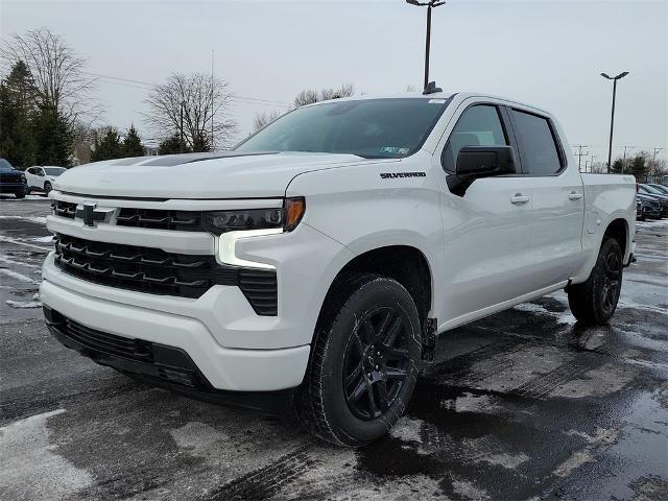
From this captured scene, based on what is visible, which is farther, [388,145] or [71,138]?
[71,138]

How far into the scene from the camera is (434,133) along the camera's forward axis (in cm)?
348

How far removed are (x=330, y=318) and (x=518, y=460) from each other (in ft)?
3.79

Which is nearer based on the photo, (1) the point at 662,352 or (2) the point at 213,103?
(1) the point at 662,352

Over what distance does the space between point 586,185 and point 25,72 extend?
164ft

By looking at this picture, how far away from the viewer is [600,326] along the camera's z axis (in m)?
5.68

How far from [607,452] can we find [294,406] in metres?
1.60

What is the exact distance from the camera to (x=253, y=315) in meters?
2.44

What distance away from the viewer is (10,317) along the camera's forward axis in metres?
5.33

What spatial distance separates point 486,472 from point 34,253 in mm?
8597

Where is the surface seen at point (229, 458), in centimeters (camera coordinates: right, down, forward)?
(-50, 98, 281)

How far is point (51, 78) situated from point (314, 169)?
180 ft

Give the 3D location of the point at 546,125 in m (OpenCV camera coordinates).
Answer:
(1.78, -1.05, 4.99)

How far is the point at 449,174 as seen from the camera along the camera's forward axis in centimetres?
342

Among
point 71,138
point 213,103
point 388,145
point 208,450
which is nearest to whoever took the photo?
point 208,450

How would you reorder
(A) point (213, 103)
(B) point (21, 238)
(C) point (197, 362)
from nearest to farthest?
1. (C) point (197, 362)
2. (B) point (21, 238)
3. (A) point (213, 103)

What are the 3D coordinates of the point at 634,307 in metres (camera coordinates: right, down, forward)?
(3.36, 0.64, 6.68)

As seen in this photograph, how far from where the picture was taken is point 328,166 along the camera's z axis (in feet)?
8.95

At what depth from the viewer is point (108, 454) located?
9.23ft

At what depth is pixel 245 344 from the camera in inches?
95.3

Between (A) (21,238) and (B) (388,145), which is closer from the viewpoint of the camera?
(B) (388,145)

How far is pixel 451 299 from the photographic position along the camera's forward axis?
3.47m

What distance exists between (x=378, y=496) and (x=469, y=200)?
5.85 ft
